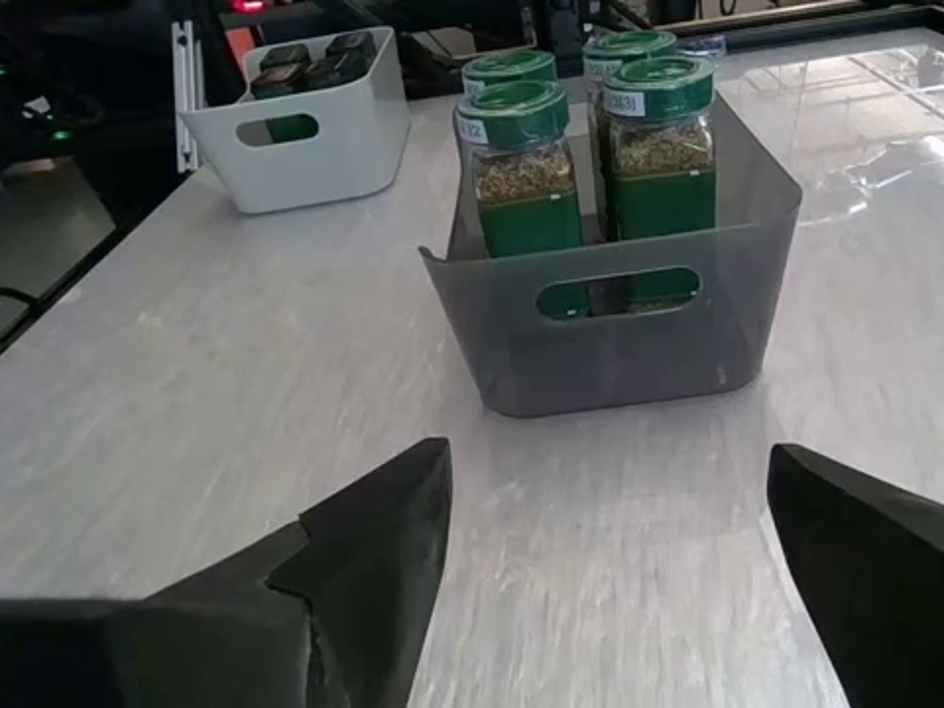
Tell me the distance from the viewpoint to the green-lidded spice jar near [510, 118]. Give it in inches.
Around 9.7 inches.
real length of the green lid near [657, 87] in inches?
1.7 inches.
